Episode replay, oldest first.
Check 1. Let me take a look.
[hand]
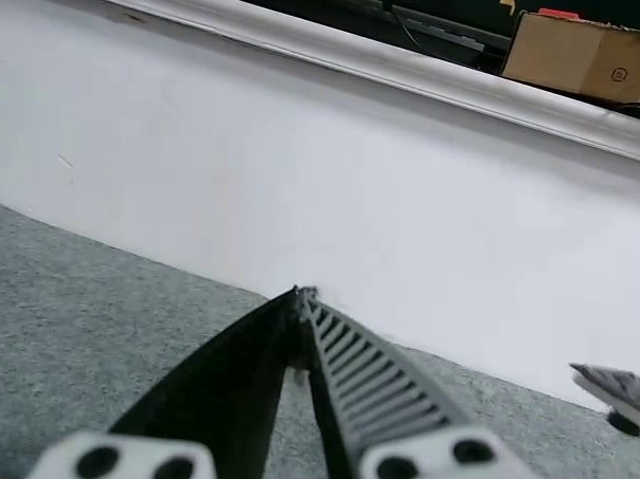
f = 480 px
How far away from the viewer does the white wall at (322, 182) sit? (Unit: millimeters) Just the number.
444

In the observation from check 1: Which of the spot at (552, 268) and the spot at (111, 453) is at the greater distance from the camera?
spot at (552, 268)

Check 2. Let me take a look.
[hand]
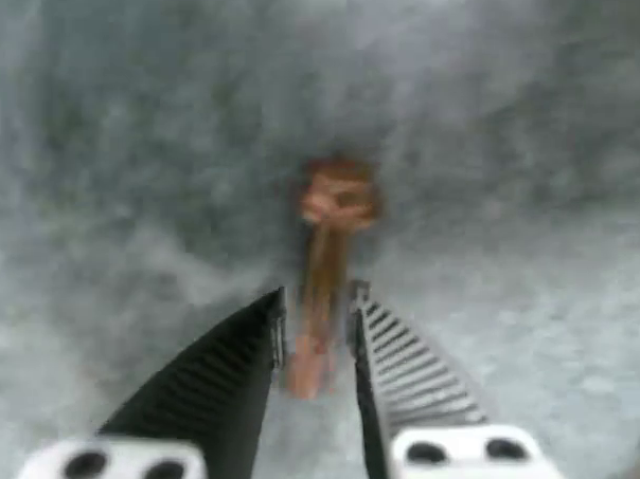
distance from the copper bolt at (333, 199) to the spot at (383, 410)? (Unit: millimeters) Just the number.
50

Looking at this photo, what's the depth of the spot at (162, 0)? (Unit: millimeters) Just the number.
98

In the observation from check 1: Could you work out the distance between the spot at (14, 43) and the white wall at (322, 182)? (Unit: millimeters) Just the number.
313

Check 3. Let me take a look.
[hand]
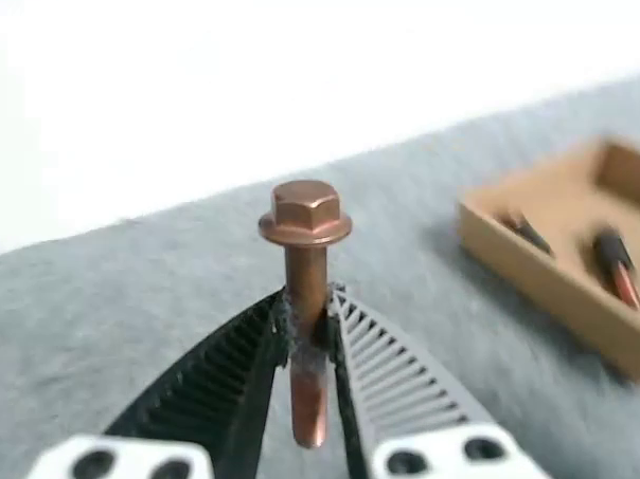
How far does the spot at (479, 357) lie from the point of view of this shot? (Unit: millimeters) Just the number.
282

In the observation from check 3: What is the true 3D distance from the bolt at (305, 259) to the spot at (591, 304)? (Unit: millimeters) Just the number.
224

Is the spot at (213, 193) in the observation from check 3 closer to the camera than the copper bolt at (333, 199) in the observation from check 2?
No

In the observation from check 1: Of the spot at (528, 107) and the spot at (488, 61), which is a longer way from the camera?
spot at (488, 61)

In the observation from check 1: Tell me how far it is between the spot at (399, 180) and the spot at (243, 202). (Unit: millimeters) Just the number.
149

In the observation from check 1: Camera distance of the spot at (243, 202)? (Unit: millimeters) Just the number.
458

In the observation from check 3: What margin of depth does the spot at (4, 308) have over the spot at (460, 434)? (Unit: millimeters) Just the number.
294

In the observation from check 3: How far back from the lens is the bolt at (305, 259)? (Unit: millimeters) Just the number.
110

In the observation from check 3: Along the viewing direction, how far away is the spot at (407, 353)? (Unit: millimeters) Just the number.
96

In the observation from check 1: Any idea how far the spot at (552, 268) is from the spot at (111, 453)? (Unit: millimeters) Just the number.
441

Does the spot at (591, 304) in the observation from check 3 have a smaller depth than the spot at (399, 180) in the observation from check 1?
Yes

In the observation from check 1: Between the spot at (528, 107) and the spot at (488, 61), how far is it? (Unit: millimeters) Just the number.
92

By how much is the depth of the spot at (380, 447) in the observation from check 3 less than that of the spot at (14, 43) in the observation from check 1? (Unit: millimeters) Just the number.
366

